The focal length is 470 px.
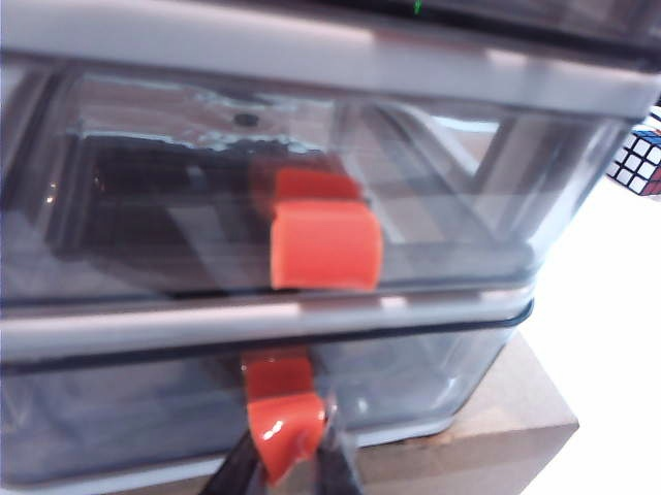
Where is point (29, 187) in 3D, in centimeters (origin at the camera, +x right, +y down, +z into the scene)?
(-5.0, -1.0, 7.6)

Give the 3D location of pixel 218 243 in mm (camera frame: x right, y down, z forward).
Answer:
(-23, -1, 89)

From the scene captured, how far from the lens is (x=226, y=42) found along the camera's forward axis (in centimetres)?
6.6

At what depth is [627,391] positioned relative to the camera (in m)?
0.31

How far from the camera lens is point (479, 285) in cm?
11.1

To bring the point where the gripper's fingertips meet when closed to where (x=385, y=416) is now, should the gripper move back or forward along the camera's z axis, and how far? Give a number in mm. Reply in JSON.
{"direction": "forward", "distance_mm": 38}

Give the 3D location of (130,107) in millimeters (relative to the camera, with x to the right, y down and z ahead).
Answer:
(-32, -22, 72)

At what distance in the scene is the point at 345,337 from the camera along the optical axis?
0.353 feet

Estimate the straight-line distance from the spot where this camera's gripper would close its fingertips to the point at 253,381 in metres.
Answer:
0.02

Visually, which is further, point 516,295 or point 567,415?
point 567,415

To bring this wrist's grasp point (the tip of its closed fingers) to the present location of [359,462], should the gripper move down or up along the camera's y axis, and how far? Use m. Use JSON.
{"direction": "down", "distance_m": 0.025}

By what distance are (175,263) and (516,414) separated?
125 millimetres

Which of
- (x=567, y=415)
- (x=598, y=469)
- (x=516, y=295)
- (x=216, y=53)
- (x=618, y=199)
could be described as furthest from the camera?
(x=618, y=199)

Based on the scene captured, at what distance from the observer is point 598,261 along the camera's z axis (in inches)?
17.72

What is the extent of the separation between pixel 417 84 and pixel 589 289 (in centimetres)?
39.3

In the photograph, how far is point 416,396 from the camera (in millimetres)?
131

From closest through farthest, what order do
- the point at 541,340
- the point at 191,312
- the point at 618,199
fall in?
the point at 191,312, the point at 541,340, the point at 618,199

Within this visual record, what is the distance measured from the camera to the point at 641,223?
0.55 metres

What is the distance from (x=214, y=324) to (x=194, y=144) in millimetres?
36

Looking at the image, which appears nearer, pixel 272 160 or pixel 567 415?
pixel 272 160

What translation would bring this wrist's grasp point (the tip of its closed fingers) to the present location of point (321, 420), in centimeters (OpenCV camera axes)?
(0.6, -0.2, 0.3)

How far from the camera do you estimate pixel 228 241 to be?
3.54 inches

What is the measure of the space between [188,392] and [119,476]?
32mm

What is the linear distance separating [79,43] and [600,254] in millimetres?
496

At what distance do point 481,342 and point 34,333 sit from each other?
0.10m

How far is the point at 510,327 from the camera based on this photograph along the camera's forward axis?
0.12 metres

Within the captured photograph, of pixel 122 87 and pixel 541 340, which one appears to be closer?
pixel 122 87
